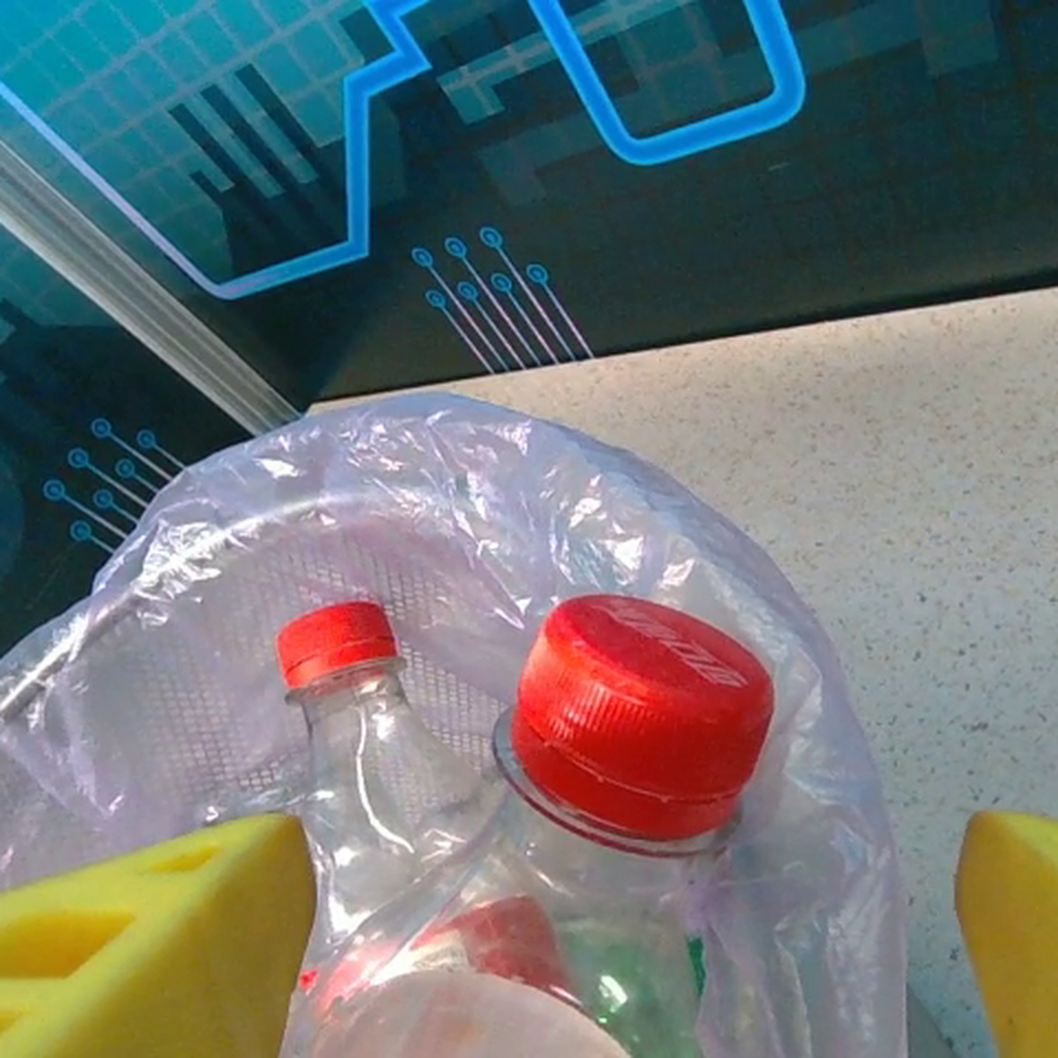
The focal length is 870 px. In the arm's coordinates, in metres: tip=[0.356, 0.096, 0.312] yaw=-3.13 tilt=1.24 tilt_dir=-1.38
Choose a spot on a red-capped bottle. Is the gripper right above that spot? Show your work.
Red-capped bottle: at (635, 717)
Where the gripper would land: (633, 858)
Offset right in the image ≈ 0.004 m
Offset up in the image ≈ 0.012 m
Image right, in the arm's axes = (cos(yaw), sin(yaw)) = (cos(-3.13), sin(-3.13)) = (-1.000, -0.012)
Image up, in the arm's axes = (-sin(yaw), cos(yaw)) = (0.012, -1.000)
Move = offset right · image right + offset up · image up = 0.004 · (-1.000, -0.012) + 0.012 · (0.012, -1.000) = (-0.004, -0.012) m
Target = tip + move = (0.356, 0.096) + (-0.004, -0.012) = (0.352, 0.084) m
Length of the move = √((-0.004)² + (-0.012)²) = 0.013 m
Lined up (within 0.02 m)? 0.013 < 0.02, so yes
